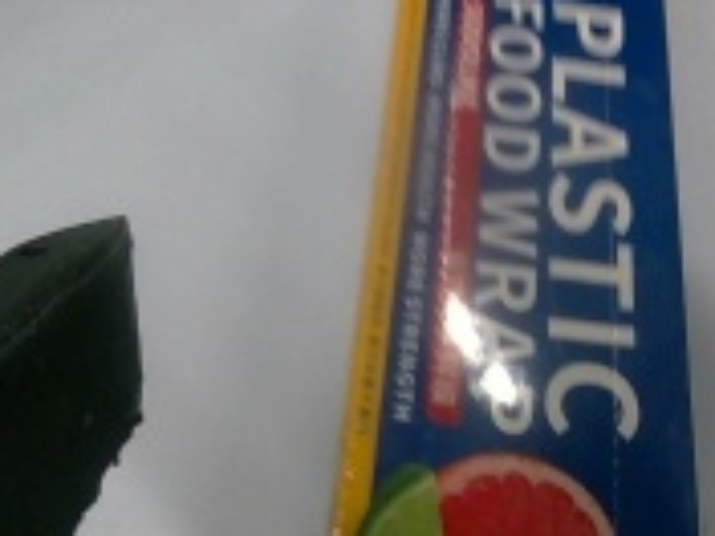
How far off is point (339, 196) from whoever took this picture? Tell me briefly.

0.211 m or so.

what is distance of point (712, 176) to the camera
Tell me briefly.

It's about 0.211 m away.

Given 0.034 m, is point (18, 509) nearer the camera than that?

Nope.

